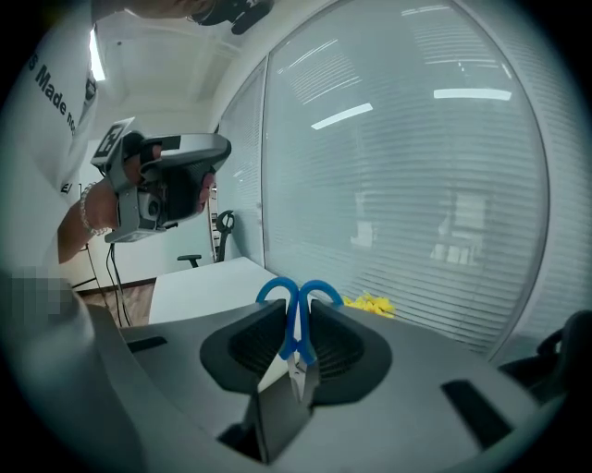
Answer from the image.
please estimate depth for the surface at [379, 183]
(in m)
0.338 m
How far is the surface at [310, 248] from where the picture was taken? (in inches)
21.8 in
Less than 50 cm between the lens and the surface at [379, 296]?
Yes
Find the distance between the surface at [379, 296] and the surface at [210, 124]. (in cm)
278.7 cm
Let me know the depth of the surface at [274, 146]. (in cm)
62.8 cm
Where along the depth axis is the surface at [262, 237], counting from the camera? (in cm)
78.1 cm
